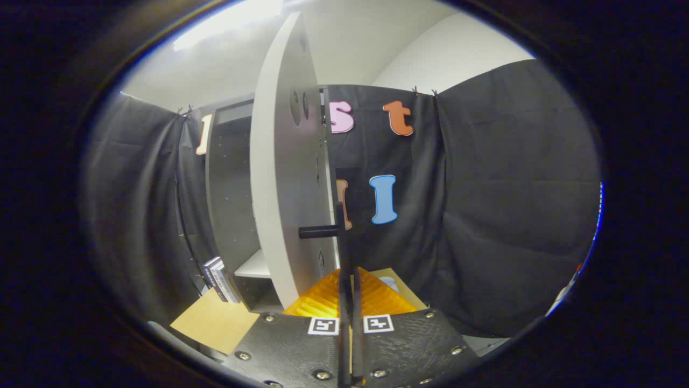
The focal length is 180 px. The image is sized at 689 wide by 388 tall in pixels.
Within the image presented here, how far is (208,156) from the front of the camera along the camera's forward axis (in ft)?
1.178

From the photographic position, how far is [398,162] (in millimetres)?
889

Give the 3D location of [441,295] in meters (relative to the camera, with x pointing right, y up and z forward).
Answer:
(0.639, -0.743, 0.927)

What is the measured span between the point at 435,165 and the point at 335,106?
67.6cm

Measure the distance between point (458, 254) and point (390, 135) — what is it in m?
0.866

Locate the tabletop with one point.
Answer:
[212, 320]

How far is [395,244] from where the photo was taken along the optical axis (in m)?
0.932

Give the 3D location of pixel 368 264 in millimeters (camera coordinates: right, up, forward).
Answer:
(111, -405, 916)

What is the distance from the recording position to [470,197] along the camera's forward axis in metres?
0.777

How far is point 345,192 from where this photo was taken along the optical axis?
0.853 metres

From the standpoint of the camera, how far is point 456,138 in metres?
0.826

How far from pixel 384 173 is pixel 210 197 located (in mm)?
768

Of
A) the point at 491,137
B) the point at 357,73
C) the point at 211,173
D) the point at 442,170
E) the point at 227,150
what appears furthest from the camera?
the point at 357,73

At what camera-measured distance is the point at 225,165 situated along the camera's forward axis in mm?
465

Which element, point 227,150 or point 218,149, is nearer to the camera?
point 218,149

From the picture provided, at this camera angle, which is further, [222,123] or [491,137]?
[491,137]

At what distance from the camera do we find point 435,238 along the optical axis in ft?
3.211

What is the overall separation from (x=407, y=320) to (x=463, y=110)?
1.119 metres
